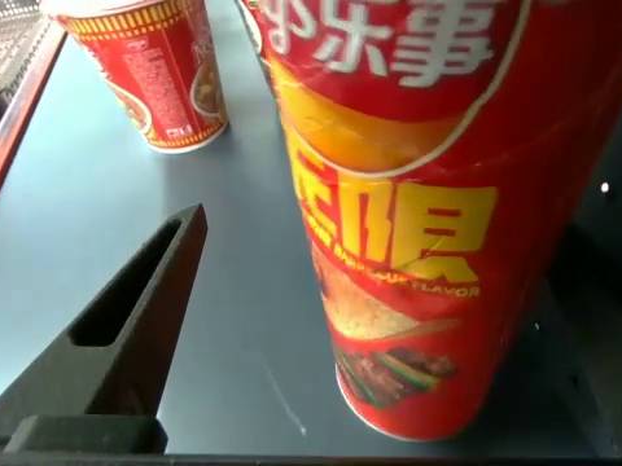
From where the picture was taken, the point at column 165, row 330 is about 9.4 cm away.
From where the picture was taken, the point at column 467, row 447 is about 15.8 cm away.
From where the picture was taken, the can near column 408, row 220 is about 7.0 cm away.
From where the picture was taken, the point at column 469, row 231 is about 6.9 cm away.
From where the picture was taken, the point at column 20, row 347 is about 22.1 cm away.
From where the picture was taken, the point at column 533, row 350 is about 17.5 cm away.
